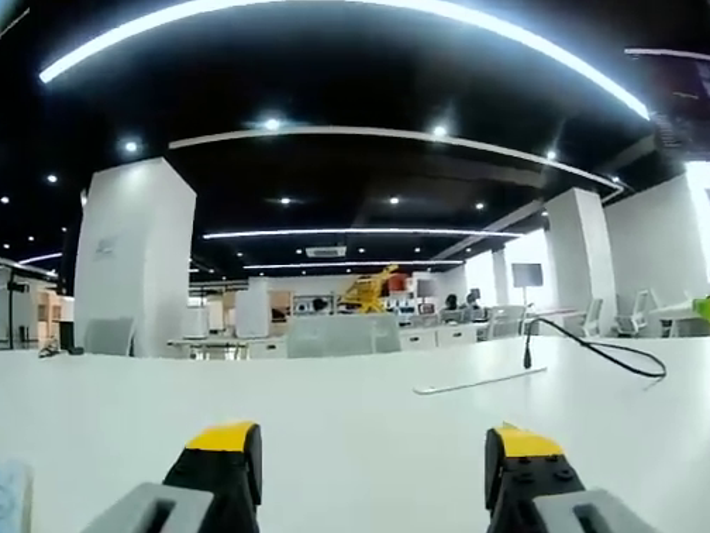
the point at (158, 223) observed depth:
2.36 m.
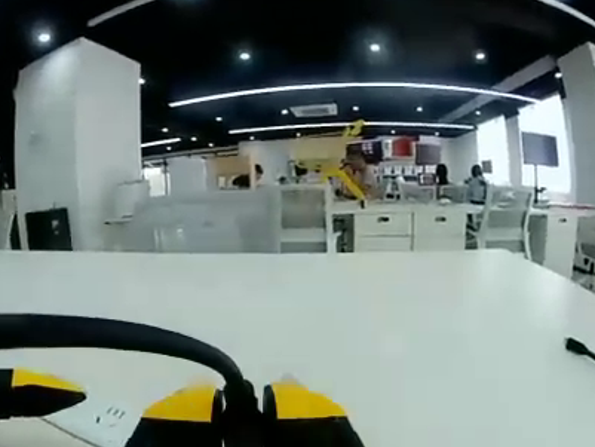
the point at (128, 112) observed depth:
2.76 m.
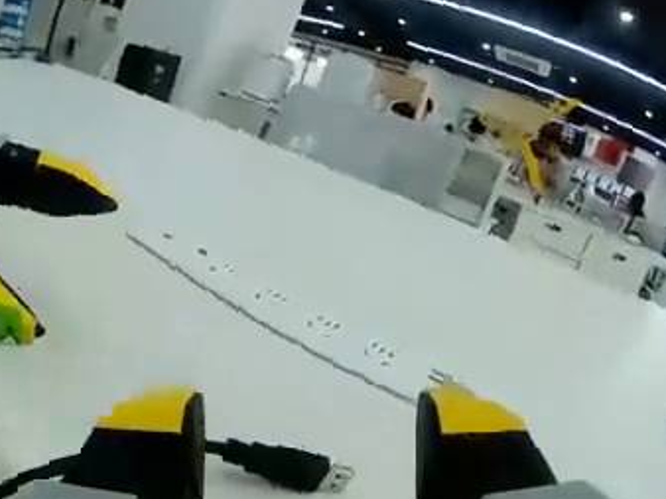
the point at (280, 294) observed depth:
0.29 m.
